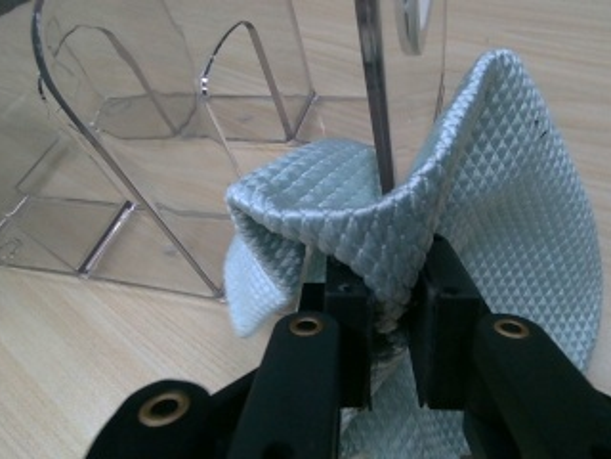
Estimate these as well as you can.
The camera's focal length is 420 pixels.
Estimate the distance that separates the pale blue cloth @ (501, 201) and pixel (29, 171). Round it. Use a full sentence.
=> distance from the pale blue cloth @ (501, 201) to pixel (29, 171) is roughly 0.30 m
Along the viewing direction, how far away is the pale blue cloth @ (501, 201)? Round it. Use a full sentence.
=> The pale blue cloth @ (501, 201) appears at a camera distance of 0.10 m.
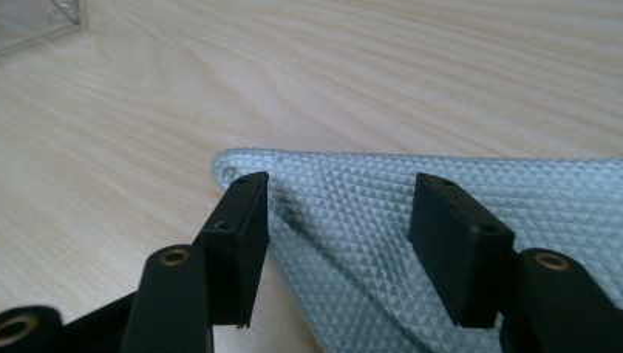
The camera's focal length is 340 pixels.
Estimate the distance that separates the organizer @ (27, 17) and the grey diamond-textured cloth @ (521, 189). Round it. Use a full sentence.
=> distance from the organizer @ (27, 17) to the grey diamond-textured cloth @ (521, 189) is roughly 0.26 m
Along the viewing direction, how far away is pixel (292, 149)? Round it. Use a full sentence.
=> Pixel (292, 149) appears at a camera distance of 0.13 m.
